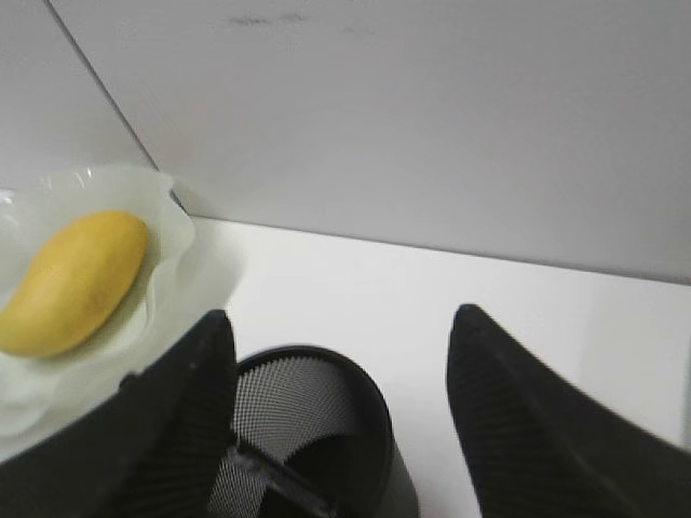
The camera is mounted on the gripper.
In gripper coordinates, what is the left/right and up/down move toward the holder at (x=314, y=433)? Go 1.2 cm to the left and 11.4 cm down.
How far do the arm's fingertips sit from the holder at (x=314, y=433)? My estimate: 14.7 cm.
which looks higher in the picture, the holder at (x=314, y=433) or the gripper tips In the picture, the gripper tips appear higher than the holder at (x=314, y=433).
